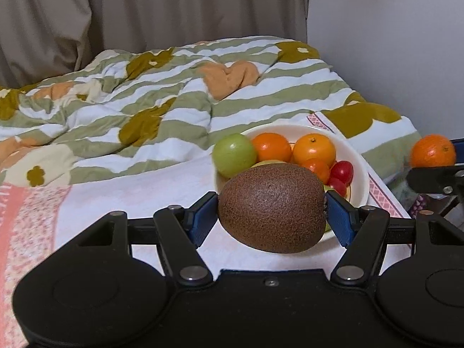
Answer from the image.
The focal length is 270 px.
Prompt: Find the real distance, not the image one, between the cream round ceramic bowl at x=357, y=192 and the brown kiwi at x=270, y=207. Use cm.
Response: 22.5 cm

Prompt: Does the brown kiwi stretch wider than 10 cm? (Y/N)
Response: N

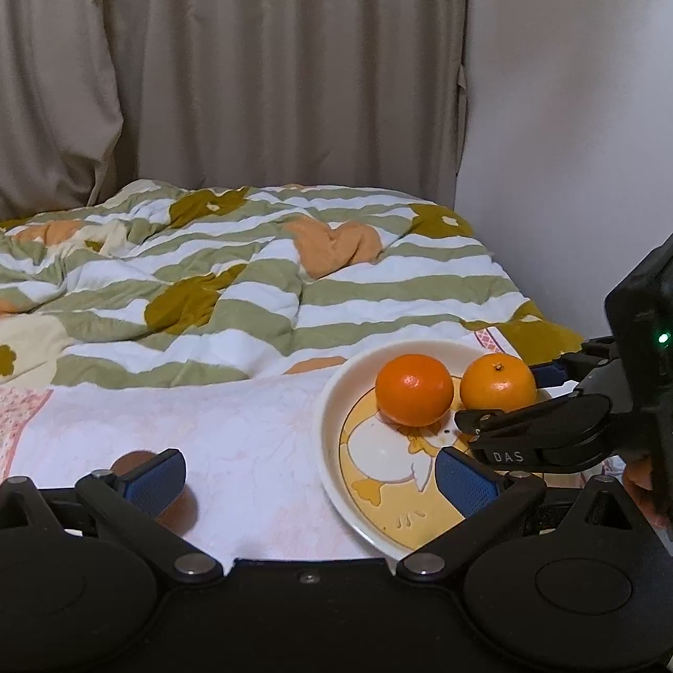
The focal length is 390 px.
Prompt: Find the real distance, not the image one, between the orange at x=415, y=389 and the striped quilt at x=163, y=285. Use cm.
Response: 61.0 cm

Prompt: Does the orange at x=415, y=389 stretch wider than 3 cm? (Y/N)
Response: Y

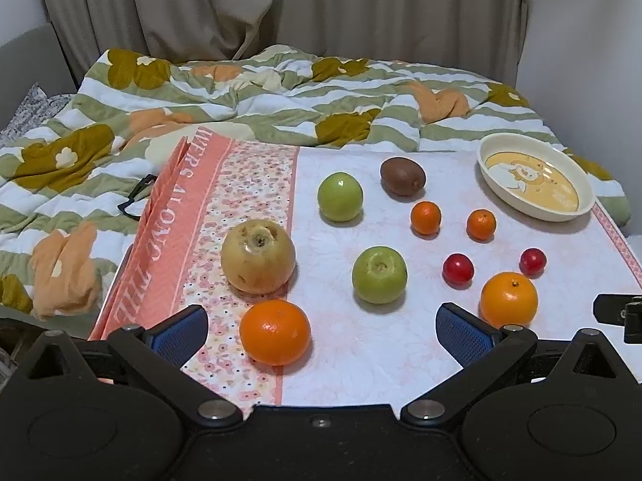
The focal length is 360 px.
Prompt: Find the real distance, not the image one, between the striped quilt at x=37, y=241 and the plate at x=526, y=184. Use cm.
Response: 99.6 cm

